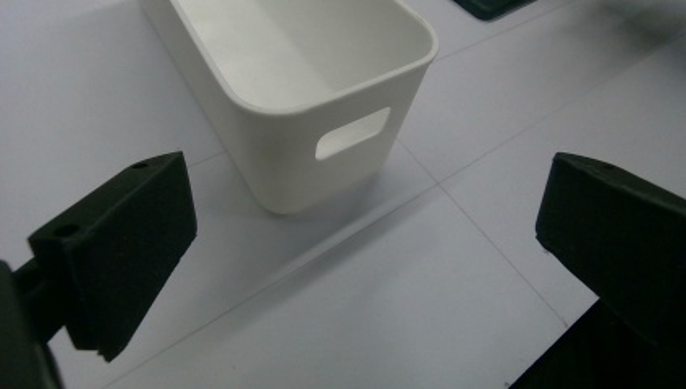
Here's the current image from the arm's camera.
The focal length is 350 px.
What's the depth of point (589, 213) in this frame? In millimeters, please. Approximately 72mm
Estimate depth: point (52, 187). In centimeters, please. Approximately 20.2cm
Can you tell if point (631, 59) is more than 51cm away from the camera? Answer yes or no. No
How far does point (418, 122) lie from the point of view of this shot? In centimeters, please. Approximately 25.6cm
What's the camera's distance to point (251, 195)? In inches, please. Approximately 8.4in
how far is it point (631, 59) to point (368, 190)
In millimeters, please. Approximately 296mm
